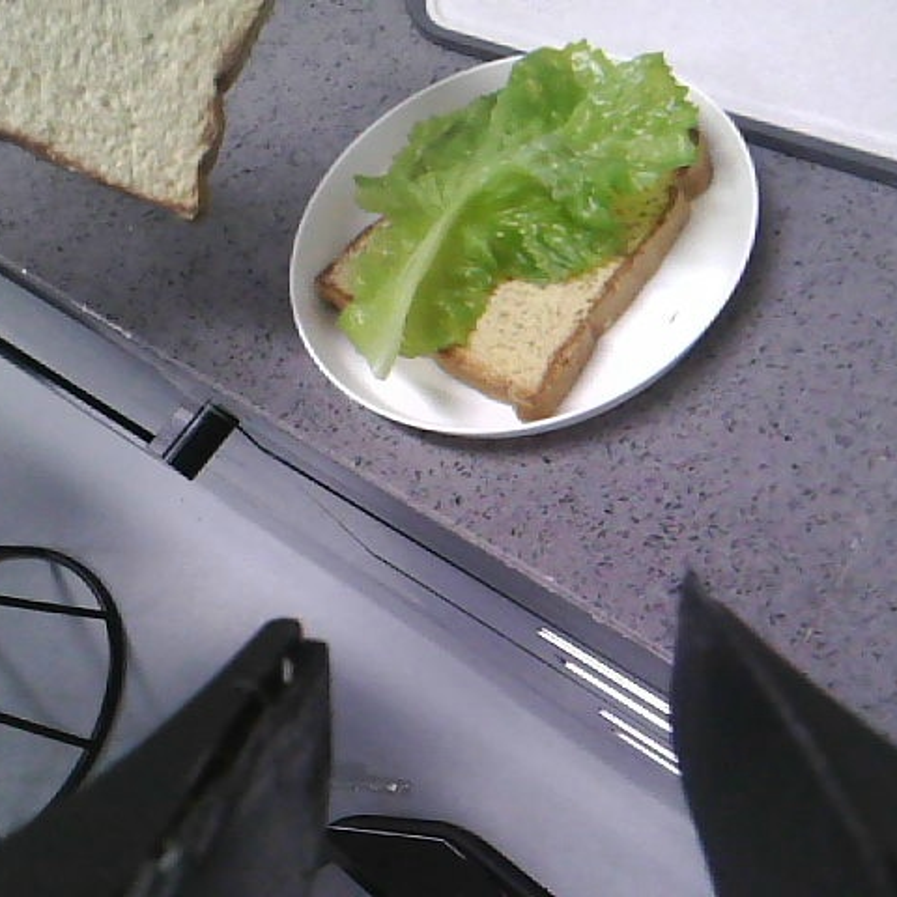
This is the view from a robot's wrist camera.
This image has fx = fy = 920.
**Question:** Find the bread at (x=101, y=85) in the camera frame (x right, y down, z forward) and report its coordinates in centimeters.
**Answer:** (-11.1, -10.1, 27.5)

**Question:** What move, in centimeters along the camera axes (x right, y down, z forward), would bring the gripper's fingertips exactly to the lettuce?
**Answer:** (1.2, -11.9, 21.7)

